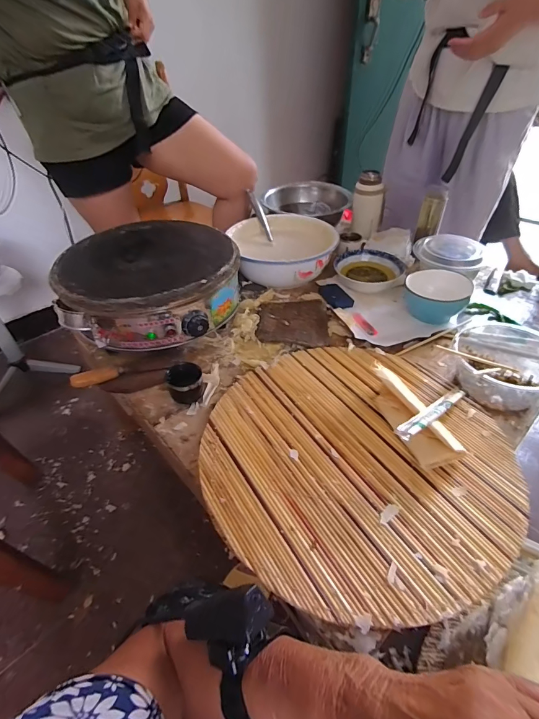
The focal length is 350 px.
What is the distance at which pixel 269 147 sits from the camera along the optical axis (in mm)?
2232

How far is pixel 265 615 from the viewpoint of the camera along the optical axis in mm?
267

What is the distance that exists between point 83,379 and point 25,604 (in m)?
0.632

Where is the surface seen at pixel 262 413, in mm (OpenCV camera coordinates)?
(-11, 91, 596)

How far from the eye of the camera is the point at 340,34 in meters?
1.910

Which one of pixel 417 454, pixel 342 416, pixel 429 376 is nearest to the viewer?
pixel 417 454

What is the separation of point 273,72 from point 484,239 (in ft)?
4.948

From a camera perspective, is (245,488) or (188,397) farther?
(188,397)

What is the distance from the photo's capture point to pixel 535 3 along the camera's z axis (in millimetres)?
649

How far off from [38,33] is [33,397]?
3.596ft

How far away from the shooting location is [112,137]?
92.7 cm

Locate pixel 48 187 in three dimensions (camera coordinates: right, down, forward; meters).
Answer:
(-0.842, -0.654, 1.341)

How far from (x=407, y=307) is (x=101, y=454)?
1.014m

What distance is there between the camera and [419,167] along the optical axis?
3.417ft

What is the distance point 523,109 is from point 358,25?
1196 mm

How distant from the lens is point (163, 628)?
0.320 metres

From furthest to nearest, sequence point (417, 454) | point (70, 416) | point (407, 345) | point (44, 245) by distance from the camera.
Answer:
point (44, 245) > point (70, 416) > point (407, 345) > point (417, 454)

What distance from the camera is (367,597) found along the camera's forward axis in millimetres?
390

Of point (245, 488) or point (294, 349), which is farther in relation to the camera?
point (294, 349)

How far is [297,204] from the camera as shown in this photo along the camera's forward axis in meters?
1.222

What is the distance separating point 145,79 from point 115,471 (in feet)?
3.574

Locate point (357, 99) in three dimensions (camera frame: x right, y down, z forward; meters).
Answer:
(0.443, -1.303, 1.768)

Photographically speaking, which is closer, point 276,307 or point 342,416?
point 342,416
